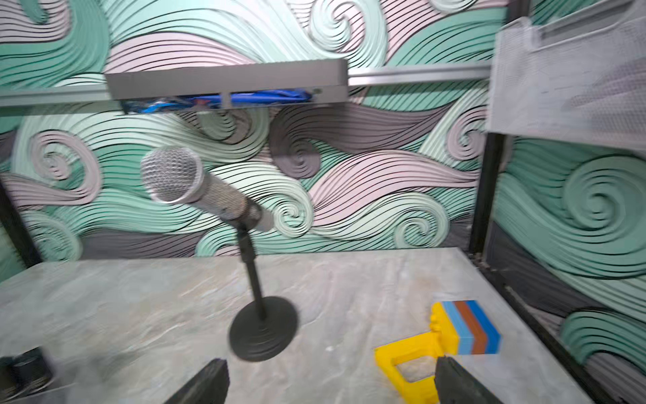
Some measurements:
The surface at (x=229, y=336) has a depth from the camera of 34.5 centimetres.
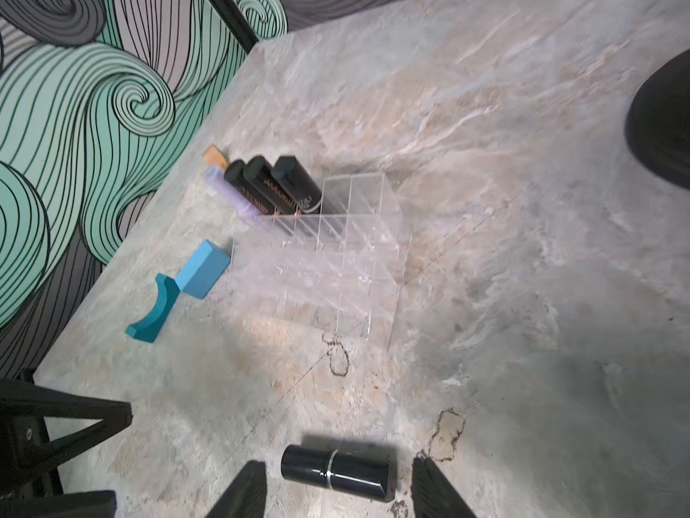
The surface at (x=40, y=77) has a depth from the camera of 41.5 centimetres.
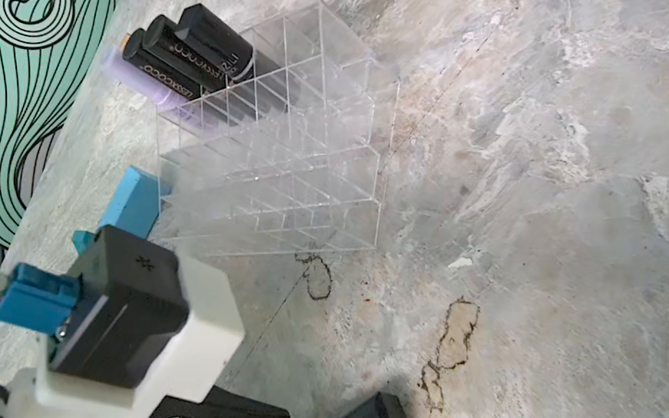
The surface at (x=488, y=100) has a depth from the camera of 22.7 centimetres.
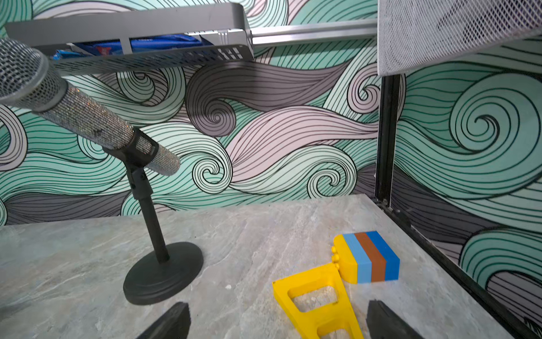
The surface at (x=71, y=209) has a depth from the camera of 57.5 centimetres.
